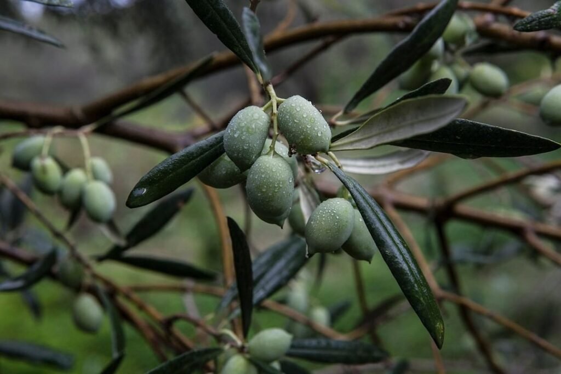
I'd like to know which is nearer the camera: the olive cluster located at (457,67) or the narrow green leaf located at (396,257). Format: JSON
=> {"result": "narrow green leaf"}
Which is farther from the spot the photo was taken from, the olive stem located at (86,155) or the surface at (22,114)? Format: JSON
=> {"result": "surface at (22,114)"}
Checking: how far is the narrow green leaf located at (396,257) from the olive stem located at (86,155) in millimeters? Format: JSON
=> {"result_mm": 198}
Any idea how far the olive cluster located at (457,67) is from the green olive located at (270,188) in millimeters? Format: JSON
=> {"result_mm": 162}
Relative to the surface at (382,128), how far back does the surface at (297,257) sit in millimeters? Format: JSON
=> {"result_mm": 117}
